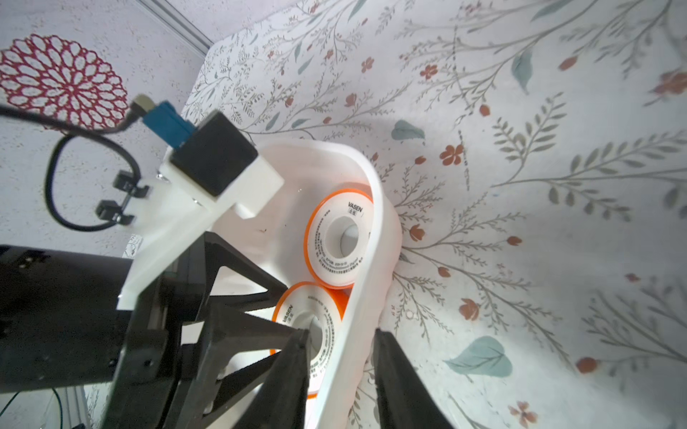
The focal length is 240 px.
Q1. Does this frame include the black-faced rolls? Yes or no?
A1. No

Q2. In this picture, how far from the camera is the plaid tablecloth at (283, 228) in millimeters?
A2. No plaid tablecloth in view, so I can't say.

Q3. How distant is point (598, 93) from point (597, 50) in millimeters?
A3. 29 mm

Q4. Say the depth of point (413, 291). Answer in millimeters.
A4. 169 mm

